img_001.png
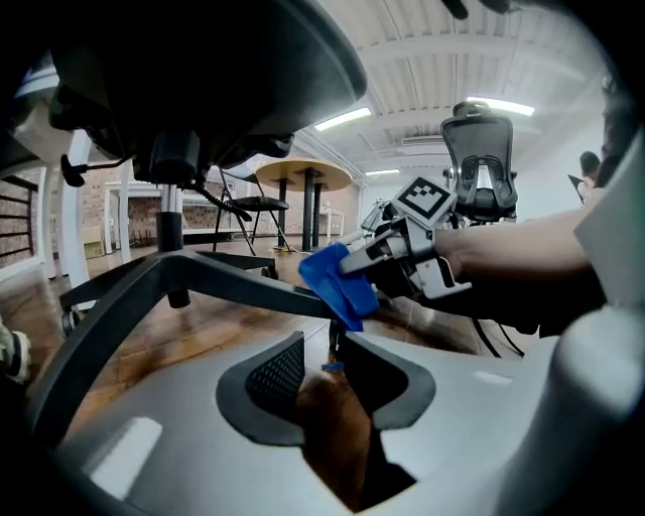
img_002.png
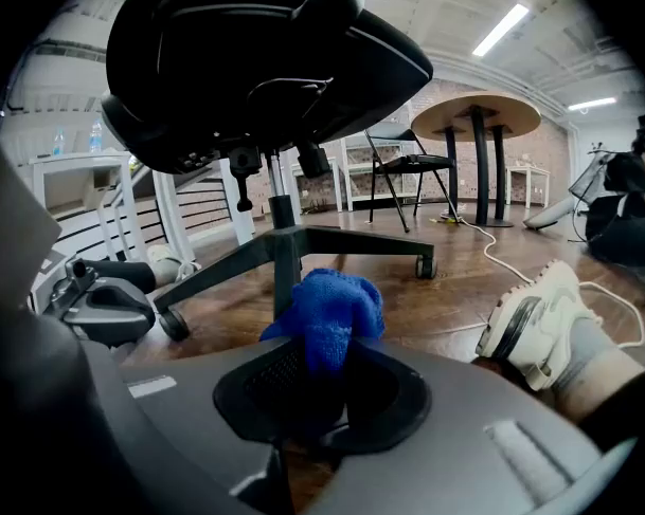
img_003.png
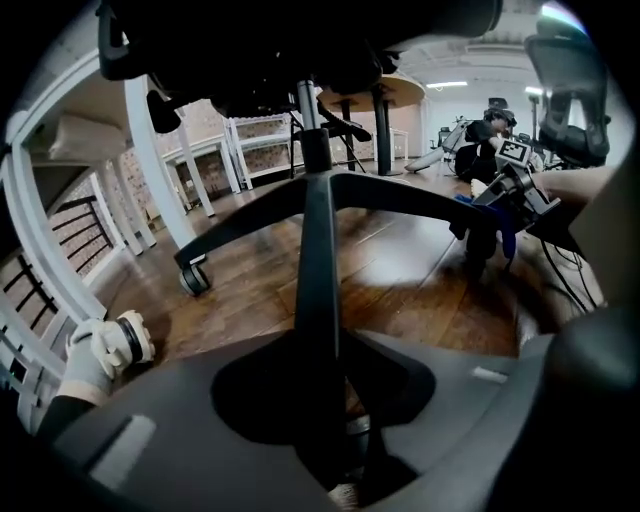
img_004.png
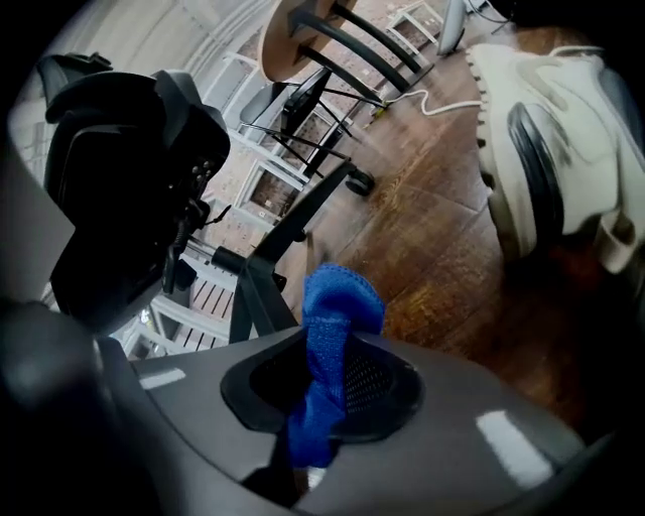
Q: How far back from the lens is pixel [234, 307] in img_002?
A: 37.1 centimetres.
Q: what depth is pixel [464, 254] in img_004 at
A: Approximately 12.2 centimetres.
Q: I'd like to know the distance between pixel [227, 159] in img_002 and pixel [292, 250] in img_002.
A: 61.7 centimetres
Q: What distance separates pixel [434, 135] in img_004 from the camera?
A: Around 23.0 centimetres.
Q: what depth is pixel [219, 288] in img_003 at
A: 28.7 centimetres.
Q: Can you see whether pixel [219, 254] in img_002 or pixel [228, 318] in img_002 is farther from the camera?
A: My answer is pixel [219, 254] in img_002.
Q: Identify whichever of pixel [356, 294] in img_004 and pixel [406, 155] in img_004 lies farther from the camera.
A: pixel [406, 155] in img_004
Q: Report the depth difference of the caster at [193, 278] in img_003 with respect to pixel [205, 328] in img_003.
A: Around 4.9 centimetres deeper.
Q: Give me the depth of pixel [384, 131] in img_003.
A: Maybe 96.6 centimetres.
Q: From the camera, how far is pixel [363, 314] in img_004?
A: Approximately 10.2 centimetres.
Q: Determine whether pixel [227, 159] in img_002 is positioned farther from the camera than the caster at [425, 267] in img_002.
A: yep
